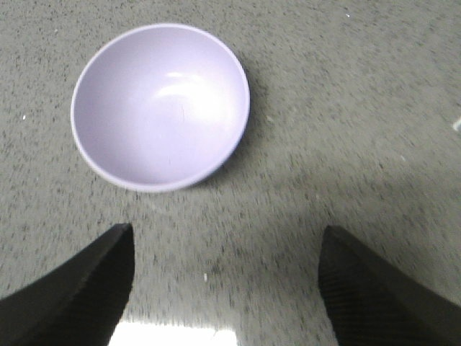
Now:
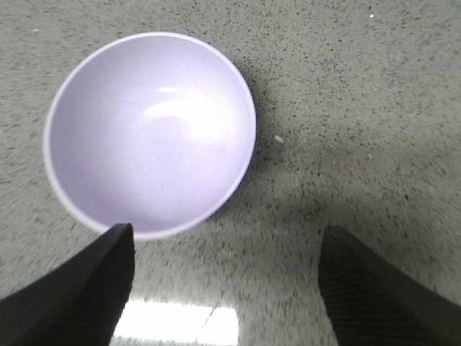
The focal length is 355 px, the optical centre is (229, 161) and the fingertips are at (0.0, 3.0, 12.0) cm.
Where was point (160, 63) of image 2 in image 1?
[168, 52]
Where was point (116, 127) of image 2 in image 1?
[129, 108]
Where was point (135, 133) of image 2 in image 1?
[146, 113]
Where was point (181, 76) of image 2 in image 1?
[186, 63]
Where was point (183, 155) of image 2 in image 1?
[187, 133]
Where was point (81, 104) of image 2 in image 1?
[99, 86]
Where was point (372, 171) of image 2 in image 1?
[351, 143]
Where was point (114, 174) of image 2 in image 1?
[128, 147]
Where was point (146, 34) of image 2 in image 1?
[156, 25]
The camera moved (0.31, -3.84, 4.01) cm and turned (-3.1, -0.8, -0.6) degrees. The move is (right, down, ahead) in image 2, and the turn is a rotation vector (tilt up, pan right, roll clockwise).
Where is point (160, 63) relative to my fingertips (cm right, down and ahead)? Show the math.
Match in image 1: (168, 52)
Lens distortion: small
Without the rotation = (168, 52) rotated by (3.1, 0.8, 0.6) degrees = (173, 30)
Shift in y = 30 − 63 = -33 px
Pixels from centre = 30 − 161 = -131 px
Depth = (focal length × move down − pixels from centre × move ahead) / shift = (355 × (-3.84) − (-131) × 4.01) / (-33) = (-1363.2 − (-525.31)) / (-33) = -837.89 / (-33) = 25.4 cm
Right of the camera = (x − centre x) × depth / focal length = (160 − 229) × 25.4 / 355 = -4.9 cm
Down from the camera = (y − centre y) × depth / focal length = (63 − 161) × 25.4 / 355 = -7.0 cm
Offset = (right, down, depth) − fingertips = (-4.9, -7.0, 25.4) − (0.0, 3.0, 12.0) = (-4.9, -10.0, 13.4) cm
Between the fingers? no
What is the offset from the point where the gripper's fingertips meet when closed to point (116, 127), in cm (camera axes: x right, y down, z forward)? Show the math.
Match in image 1: (129, 108)
Lens distortion: small
Without the rotation = (129, 108) rotated by (3.1, 0.8, 0.6) degrees = (134, 87)
Shift in y = 87 − 127 = -40 px
Pixels from centre = 87 − 161 = -74 px
Depth = (focal length × move down − pixels from centre × move ahead) / shift = (355 × (-3.84) − (-74) × 4.01) / (-40) = (-1363.2 − (-296.74)) / (-40) = -1066.46 / (-40) = 26.7 cm
Right of the camera = (x − centre x) × depth / focal length = (116 − 229) × 26.7 / 355 = -8.5 cm
Down from the camera = (y − centre y) × depth / focal length = (127 − 161) × 26.7 / 355 = -2.6 cm
Offset = (right, down, depth) − fingertips = (-8.5, -2.6, 26.7) − (0.0, 3.0, 12.0) = (-8.5, -5.6, 14.7) cm
Between the fingers? no
